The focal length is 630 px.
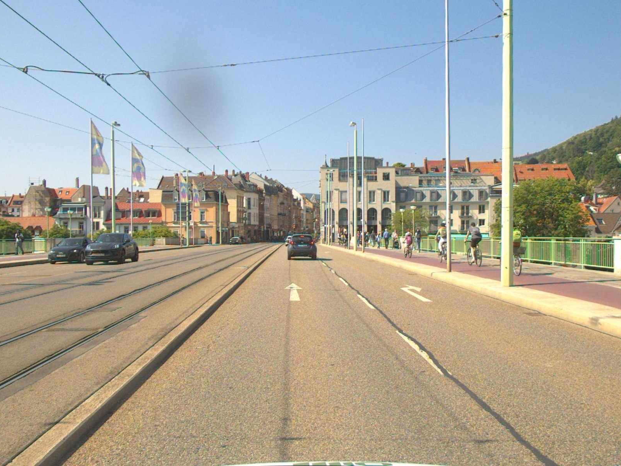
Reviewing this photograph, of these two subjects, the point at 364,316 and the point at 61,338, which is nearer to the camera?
the point at 61,338

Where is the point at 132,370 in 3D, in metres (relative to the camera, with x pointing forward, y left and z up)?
(6.48, 1.84, -1.36)

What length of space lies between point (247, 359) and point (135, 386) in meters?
1.82

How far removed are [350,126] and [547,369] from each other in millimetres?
49449

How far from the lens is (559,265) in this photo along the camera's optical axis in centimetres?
2349

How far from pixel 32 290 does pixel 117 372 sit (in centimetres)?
1094

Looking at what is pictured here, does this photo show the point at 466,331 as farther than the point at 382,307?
No

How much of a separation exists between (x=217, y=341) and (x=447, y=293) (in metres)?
8.95

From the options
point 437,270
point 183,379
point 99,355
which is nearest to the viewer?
point 183,379

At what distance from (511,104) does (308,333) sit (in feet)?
31.5

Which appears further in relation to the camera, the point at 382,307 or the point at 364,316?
the point at 382,307

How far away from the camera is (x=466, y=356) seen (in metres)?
7.87

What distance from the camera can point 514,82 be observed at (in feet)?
53.1

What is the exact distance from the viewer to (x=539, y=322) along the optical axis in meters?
10.9

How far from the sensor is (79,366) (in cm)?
680

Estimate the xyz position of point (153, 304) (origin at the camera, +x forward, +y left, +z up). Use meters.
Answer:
(12.78, 3.20, -1.39)

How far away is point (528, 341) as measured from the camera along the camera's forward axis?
29.5 ft

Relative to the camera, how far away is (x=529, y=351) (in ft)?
27.1

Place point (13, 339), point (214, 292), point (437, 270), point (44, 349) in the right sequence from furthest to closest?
point (437, 270) > point (214, 292) > point (13, 339) > point (44, 349)

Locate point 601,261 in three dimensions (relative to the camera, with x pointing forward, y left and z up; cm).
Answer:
(2081, -965, -90)

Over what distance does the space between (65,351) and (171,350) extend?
1.28m

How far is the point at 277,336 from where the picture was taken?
9303 mm

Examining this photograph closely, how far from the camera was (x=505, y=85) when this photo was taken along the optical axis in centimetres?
1621
